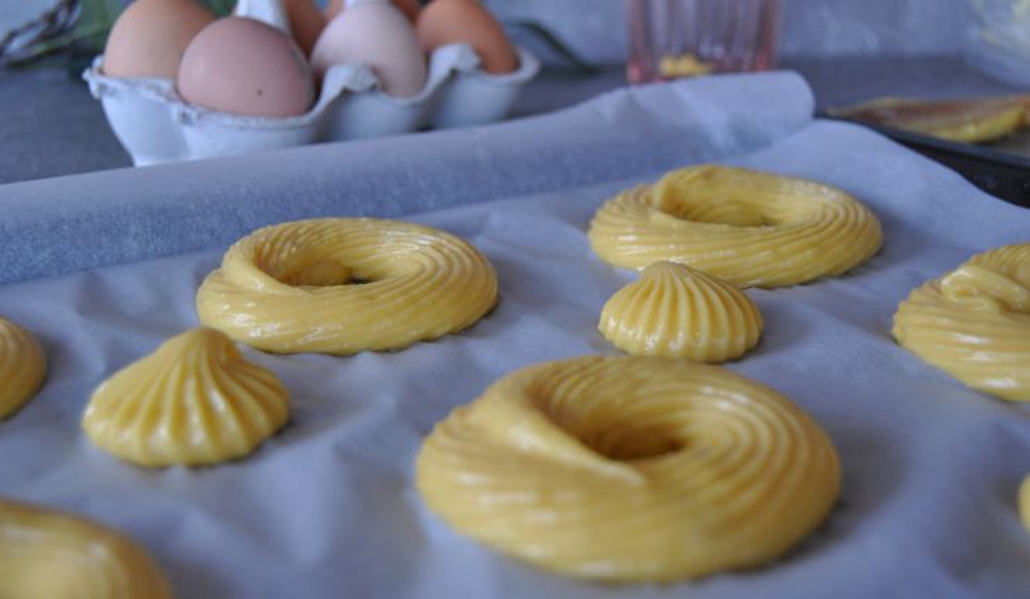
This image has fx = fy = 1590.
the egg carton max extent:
14 centimetres
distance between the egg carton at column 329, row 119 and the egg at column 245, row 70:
4 centimetres
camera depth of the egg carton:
53 centimetres
